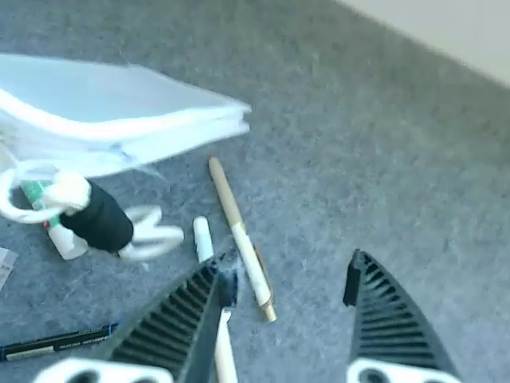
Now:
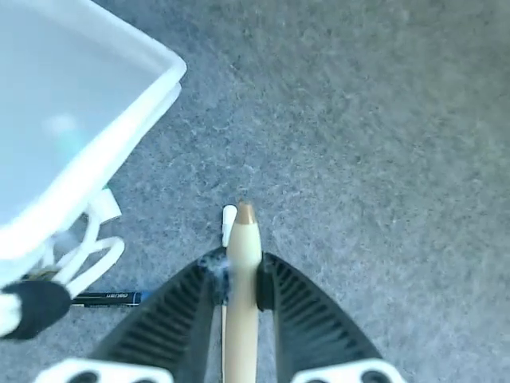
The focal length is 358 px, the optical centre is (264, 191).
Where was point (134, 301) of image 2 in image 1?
[110, 332]
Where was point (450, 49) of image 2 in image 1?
[359, 70]
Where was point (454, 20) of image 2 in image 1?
[355, 51]
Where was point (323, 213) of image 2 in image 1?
[290, 212]
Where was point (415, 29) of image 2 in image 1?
[327, 61]
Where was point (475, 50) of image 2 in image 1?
[379, 68]
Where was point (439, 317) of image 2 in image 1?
[433, 293]
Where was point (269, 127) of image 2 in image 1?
[224, 147]
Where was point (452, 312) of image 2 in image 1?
[444, 285]
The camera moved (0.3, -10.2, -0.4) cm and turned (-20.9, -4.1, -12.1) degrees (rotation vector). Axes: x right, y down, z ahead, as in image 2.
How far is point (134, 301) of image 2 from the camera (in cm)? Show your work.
Match in image 1: (110, 332)
Lens distortion: small
With the camera's turn undone = (110, 332) rotated by (20.9, 4.1, 12.1) degrees = (136, 164)
Shift in y = 164 − 301 = -137 px
Pixels from centre = 164 − 191 = -27 px
Depth = (focal length × move down − pixels from centre × move ahead) ÷ shift = (358 × (-10.2) − (-27) × (-0.4)) ÷ (-137) = (-3651.6 − 10.8) ÷ (-137) = -3662.4 ÷ (-137) = 26.7 cm
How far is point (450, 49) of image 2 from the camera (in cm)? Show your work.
Match in image 1: (359, 70)
Lens distortion: small
With the camera's turn undone = (359, 70) rotated by (20.9, 4.1, 12.1) degrees = (457, -76)
Shift in y = -76 − 49 = -125 px
Pixels from centre = -76 − 191 = -267 px
Depth = (focal length × move down − pixels from centre × move ahead) ÷ shift = (358 × (-10.2) − (-267) × (-0.4)) ÷ (-125) = (-3651.6 − 106.8) ÷ (-125) = -3758.4 ÷ (-125) = 30.1 cm
